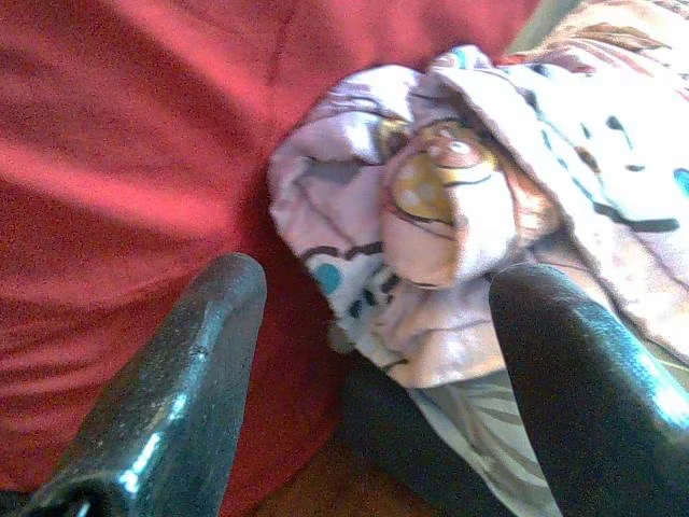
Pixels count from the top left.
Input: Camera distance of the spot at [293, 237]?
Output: About 37.5 centimeters
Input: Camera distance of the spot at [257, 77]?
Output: About 28.9 centimeters
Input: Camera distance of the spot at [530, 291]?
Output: About 8.7 centimeters
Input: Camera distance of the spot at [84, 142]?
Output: About 21.0 centimeters
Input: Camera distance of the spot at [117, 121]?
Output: About 21.7 centimeters
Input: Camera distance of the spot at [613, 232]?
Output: About 34.3 centimeters
